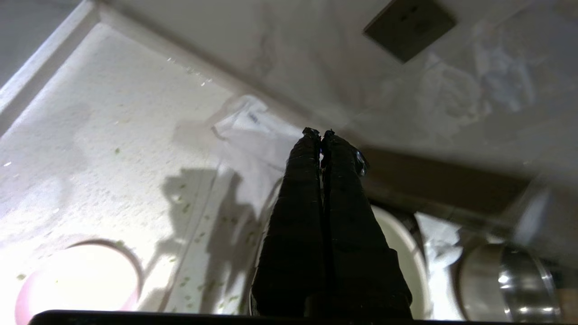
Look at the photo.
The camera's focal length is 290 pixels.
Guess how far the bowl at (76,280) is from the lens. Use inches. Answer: 14.4 in
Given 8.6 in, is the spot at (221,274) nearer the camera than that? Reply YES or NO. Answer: NO
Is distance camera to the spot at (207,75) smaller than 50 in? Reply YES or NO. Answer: YES
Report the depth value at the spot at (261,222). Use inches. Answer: 20.5 in
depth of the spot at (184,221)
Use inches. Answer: 18.1 in
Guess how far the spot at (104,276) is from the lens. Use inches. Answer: 15.0 in
